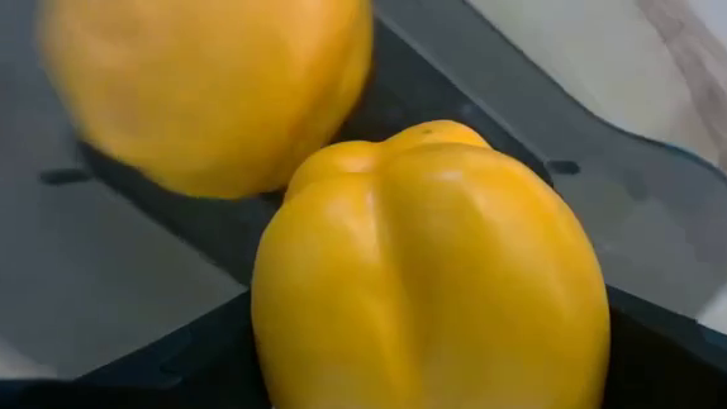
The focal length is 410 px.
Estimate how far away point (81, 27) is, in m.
0.090
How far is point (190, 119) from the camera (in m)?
0.096
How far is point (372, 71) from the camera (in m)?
0.163
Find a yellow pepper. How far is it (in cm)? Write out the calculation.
Pixel: (431, 317)
Edges: (253, 288), (604, 288)
Size in the image = 604 - 253 = 351 px
True size ~ 6.7 cm
Depth = focal length * true size / size in the image = 410 * 6.7 / 351 = 7.8 cm
